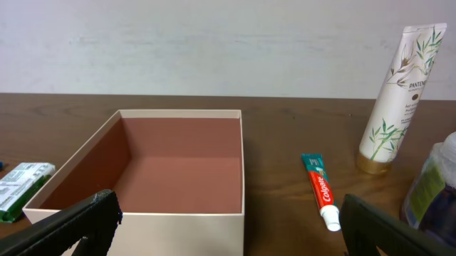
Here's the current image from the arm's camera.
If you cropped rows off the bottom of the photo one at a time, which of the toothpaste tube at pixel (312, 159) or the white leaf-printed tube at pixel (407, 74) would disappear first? the toothpaste tube
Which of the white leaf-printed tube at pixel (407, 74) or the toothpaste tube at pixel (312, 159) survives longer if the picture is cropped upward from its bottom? the white leaf-printed tube
